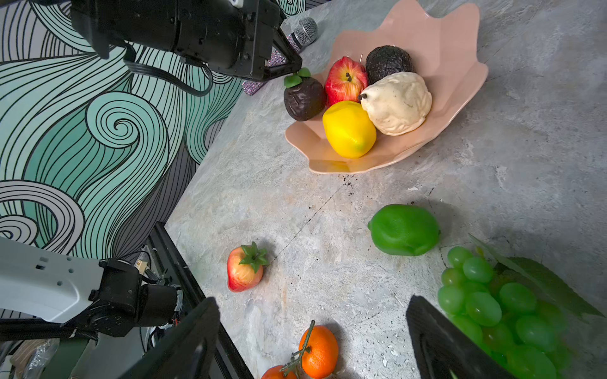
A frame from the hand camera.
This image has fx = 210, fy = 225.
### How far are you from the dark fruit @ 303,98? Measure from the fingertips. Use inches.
10.3 in

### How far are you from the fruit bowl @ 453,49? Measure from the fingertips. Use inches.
12.0 in

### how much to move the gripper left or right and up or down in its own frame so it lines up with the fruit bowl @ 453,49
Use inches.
right: 6.6 in and up: 4.3 in

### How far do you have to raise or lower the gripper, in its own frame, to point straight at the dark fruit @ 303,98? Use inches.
up: 2.2 in

